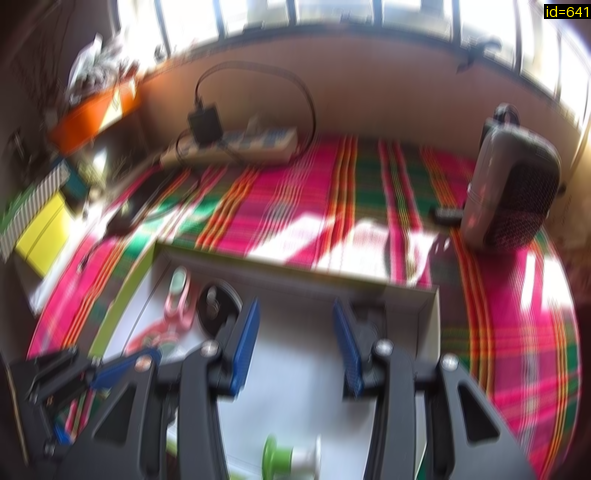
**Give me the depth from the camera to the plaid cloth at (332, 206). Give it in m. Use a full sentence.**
Measured from the camera, the plaid cloth at (332, 206) is 0.246 m away.

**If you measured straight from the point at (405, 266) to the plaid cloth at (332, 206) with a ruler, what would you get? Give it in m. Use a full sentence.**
The 3D distance between the point at (405, 266) and the plaid cloth at (332, 206) comes to 0.104 m.

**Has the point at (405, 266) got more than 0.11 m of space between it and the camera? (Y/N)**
Y

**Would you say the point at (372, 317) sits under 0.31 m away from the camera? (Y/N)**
Y

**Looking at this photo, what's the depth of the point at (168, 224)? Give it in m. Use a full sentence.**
Seen from the camera, the point at (168, 224) lies at a depth of 0.257 m.

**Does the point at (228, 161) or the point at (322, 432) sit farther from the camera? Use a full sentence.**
Comparing the point at (322, 432) and the point at (228, 161), the more distant object is the point at (228, 161).

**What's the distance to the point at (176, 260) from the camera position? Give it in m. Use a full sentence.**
In camera coordinates, the point at (176, 260) has a depth of 0.206 m.

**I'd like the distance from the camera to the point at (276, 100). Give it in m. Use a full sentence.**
Looking through the camera, the point at (276, 100) is about 0.355 m away.

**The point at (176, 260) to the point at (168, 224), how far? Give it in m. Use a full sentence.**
Taking depth into account, the point at (176, 260) and the point at (168, 224) are 0.079 m apart.

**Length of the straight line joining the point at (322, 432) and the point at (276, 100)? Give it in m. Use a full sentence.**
In the real scene, the point at (322, 432) and the point at (276, 100) are separated by 0.465 m, point to point.

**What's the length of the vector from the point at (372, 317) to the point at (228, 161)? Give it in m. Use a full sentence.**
The distance of the point at (372, 317) from the point at (228, 161) is about 0.314 m.

